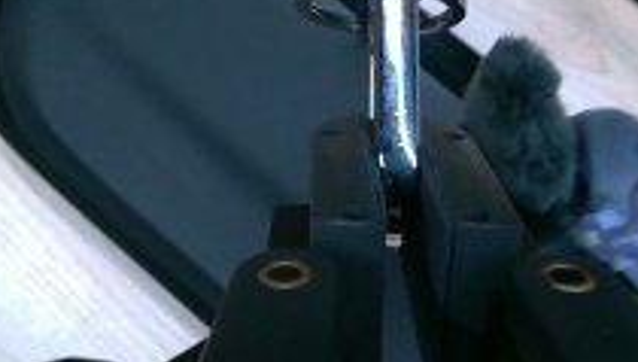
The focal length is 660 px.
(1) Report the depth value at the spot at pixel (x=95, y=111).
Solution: 29.8 cm
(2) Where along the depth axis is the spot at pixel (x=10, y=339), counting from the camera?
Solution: 29.1 cm
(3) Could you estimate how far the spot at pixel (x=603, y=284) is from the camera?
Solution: 7.0 cm
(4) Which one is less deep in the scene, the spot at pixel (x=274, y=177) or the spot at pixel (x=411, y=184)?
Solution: the spot at pixel (x=411, y=184)
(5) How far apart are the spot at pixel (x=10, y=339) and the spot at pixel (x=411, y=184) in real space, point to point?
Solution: 25.4 cm
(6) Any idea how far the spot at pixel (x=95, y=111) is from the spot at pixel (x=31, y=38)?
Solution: 4.6 cm
